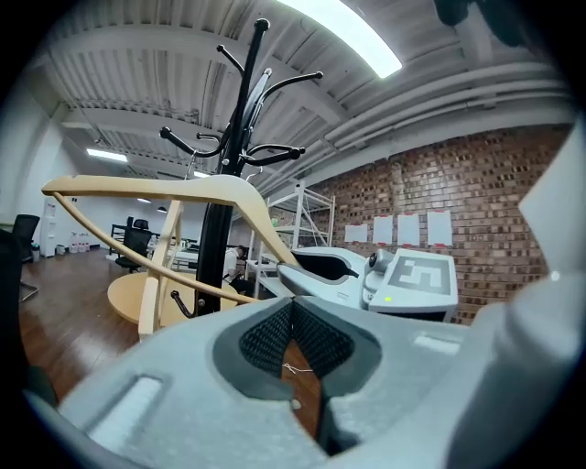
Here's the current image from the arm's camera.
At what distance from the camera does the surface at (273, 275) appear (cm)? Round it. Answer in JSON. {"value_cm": 263}
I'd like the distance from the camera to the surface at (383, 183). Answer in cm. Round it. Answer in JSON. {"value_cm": 134}
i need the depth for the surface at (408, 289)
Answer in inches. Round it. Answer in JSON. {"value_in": 3}
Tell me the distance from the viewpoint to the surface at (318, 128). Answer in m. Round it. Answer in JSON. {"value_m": 1.78}
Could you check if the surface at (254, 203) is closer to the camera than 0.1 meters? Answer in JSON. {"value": false}
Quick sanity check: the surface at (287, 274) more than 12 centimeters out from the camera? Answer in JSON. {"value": true}
